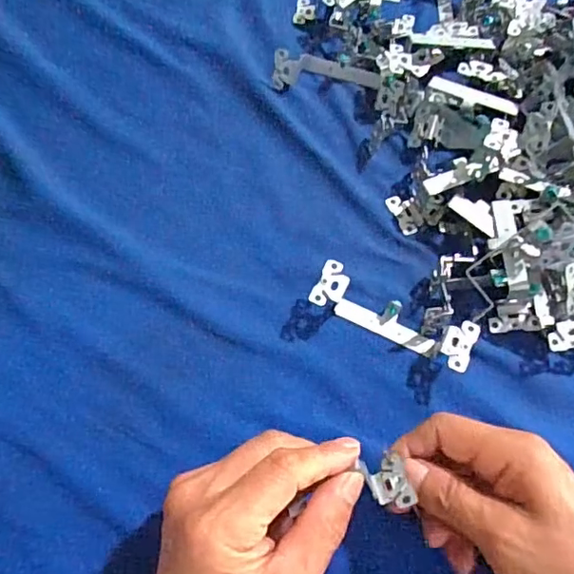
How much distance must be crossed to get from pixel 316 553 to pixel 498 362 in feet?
0.610

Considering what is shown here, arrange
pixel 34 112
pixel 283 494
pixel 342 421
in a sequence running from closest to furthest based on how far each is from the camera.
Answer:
pixel 283 494, pixel 342 421, pixel 34 112

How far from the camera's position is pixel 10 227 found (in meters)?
0.395

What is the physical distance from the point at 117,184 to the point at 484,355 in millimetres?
292

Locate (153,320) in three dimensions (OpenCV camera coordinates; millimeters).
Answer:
(-91, 23, 371)

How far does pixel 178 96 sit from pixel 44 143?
11.1 cm

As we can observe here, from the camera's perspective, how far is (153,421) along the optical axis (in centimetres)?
34.4

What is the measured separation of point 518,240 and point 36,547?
0.350 meters

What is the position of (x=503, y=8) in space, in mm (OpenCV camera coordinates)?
(179, -230, 450)

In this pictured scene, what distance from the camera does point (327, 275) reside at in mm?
356

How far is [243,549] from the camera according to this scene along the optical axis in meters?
0.232

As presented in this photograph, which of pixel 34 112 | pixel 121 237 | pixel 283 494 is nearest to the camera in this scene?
pixel 283 494

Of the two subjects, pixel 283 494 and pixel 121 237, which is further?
pixel 121 237

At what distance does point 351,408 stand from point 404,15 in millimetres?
350

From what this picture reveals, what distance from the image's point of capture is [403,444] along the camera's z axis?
298 mm

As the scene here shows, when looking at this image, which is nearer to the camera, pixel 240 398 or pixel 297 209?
pixel 240 398

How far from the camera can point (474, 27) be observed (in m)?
0.445

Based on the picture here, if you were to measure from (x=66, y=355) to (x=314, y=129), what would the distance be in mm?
249

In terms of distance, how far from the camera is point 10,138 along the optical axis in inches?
16.72

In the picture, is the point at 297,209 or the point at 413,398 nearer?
the point at 413,398

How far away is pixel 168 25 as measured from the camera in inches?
18.75

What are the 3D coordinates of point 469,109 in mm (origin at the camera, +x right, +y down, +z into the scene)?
(137, -133, 409)

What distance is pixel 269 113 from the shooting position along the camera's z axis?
43.7 centimetres
